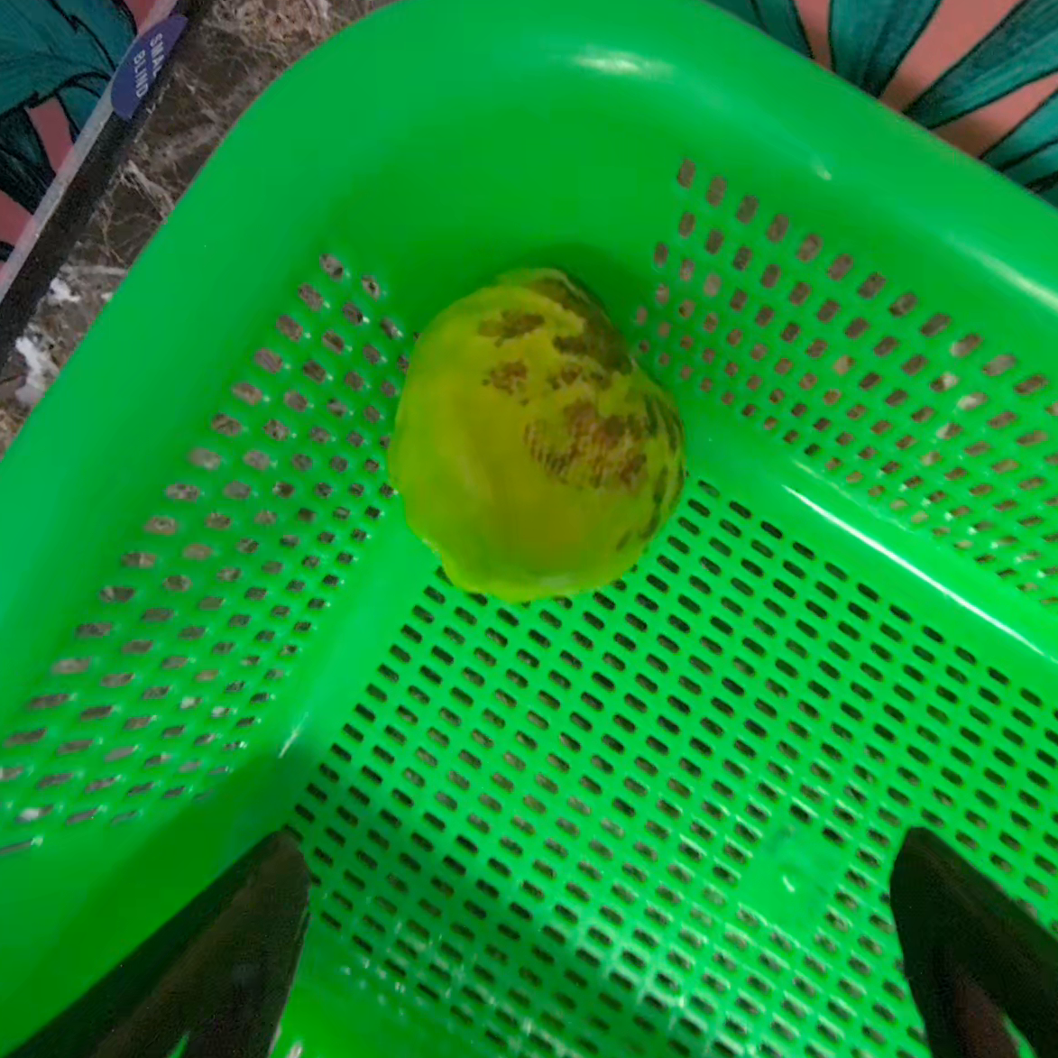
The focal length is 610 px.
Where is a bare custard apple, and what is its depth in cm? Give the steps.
Pixel: (538, 433)
Endpoints: (430, 322), (626, 571)
Apparent size = sqrt((626 - 430)^2 + (571 - 322)^2) = 317 px
Actual size ≈ 6.9 cm
Depth = focal length * actual size / apparent size = 610 * 6.9 / 317 = 13.3 cm
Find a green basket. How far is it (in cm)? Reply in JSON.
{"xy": [587, 135], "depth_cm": 12.6}
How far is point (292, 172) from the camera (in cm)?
10.9
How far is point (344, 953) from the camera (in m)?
0.175
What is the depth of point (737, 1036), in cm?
17.7
